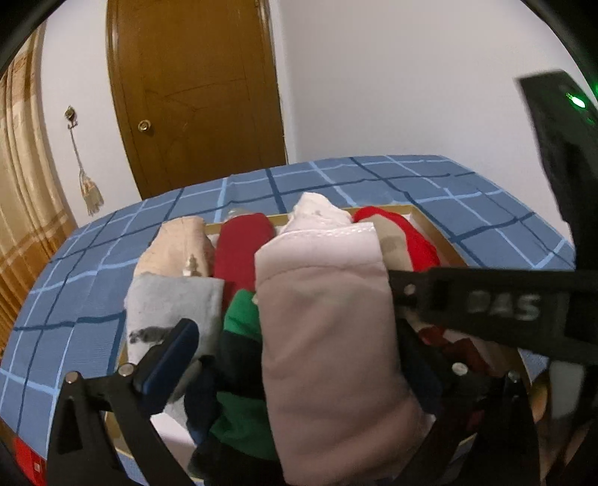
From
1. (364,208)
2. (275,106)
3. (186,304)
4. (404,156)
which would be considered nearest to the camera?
(186,304)

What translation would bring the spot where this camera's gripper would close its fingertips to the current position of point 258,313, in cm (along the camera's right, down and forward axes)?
(-1.9, -0.3, -0.7)

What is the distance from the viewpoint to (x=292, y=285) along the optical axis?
4.14 inches

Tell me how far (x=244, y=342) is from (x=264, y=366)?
0.080 ft

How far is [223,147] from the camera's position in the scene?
1122 mm

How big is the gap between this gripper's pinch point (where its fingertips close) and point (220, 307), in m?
0.049

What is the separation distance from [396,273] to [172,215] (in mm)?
392

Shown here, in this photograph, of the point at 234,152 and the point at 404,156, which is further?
the point at 234,152

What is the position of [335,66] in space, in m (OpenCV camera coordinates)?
(0.191, -0.845, 0.744)

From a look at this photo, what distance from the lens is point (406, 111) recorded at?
60.8cm

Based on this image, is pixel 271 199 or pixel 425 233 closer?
pixel 425 233

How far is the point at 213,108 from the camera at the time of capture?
3.190 feet

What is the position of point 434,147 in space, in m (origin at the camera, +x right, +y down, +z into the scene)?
(0.467, -0.358, 0.584)

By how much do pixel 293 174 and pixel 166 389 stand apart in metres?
0.458

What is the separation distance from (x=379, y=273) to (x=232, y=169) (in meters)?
1.273

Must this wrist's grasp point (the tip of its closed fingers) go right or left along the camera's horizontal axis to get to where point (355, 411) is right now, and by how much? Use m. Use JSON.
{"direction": "right", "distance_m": 0.025}

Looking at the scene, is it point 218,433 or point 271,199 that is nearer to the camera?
point 218,433

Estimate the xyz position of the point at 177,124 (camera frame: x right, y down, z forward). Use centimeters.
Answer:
(-58.6, -67.0, 91.7)

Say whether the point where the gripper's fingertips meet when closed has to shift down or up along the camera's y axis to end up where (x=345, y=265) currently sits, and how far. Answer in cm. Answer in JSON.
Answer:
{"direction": "up", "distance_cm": 3.0}

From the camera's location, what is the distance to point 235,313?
12.6 cm

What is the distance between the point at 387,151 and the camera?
0.775m

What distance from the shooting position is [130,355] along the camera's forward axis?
0.330ft

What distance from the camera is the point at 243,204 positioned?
1.213 feet

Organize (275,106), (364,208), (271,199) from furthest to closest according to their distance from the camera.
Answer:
(275,106), (271,199), (364,208)

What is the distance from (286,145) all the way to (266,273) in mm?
1393

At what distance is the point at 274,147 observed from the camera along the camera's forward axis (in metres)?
1.278
